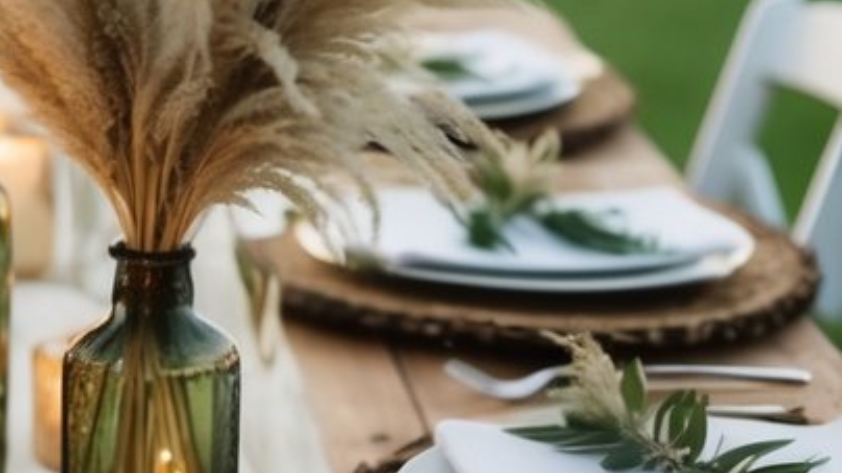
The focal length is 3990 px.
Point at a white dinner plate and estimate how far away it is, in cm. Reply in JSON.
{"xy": [538, 284], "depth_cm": 242.6}
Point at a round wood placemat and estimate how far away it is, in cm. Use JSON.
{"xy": [551, 319], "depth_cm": 239.4}
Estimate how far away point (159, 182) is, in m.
1.945
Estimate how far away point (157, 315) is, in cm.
197.0
